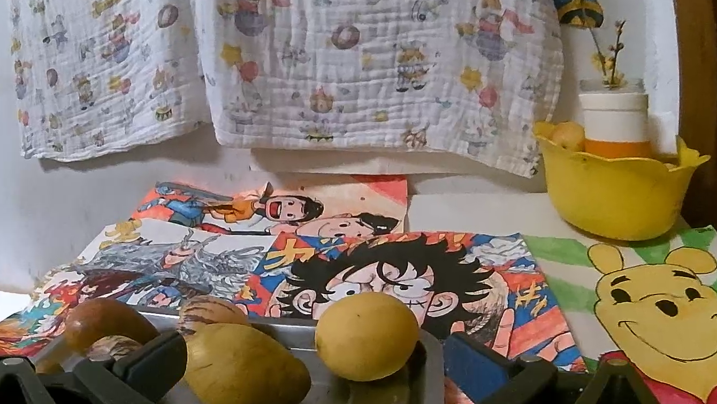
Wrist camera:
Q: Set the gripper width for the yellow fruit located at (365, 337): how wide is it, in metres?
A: 0.061 m
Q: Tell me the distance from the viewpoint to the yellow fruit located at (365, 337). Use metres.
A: 0.218 m
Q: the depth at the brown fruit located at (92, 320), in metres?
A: 0.251 m
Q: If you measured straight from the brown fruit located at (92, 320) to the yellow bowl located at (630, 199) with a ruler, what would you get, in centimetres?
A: 46.9 cm
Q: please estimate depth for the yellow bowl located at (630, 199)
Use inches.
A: 11.5 in
